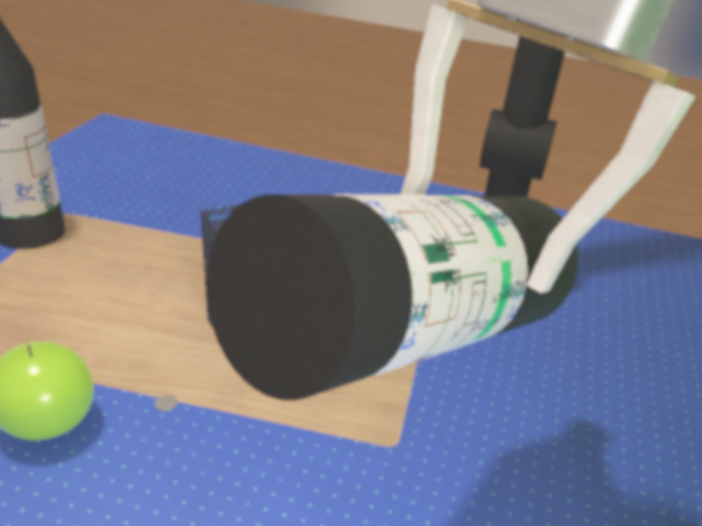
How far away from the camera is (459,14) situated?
0.395m

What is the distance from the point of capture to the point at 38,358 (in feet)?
1.715

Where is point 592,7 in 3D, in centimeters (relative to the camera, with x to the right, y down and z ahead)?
(11.2, -11.8, 32.6)

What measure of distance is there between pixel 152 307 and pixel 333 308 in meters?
0.479

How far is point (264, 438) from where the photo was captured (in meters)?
0.565

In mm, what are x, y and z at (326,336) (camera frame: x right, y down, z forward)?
(-10, 30, 272)

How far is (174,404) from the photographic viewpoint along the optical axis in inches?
23.14

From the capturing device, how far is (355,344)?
0.268 meters

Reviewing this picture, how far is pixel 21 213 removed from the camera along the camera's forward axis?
2.472 ft

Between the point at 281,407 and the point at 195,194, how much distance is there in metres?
0.414

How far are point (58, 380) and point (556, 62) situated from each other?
1.764ft

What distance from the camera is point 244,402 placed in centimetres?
59.8

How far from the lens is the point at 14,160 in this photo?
0.723m

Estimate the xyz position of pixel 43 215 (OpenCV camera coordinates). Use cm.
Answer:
(-33.8, -5.1, 76.9)

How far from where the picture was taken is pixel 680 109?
1.065ft
